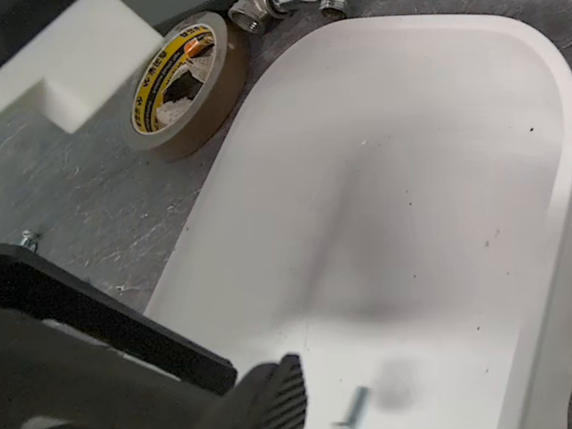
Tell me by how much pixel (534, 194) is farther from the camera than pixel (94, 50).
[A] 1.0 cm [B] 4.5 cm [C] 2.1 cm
B
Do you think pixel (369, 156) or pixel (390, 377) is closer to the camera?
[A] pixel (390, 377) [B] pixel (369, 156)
A
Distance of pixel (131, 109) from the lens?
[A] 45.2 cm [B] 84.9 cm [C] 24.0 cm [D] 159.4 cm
A
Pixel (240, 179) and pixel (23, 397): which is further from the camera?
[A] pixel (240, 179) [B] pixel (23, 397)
A
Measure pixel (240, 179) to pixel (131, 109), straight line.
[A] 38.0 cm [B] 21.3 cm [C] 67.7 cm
B
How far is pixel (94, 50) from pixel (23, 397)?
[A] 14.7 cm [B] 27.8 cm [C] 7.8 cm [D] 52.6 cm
C
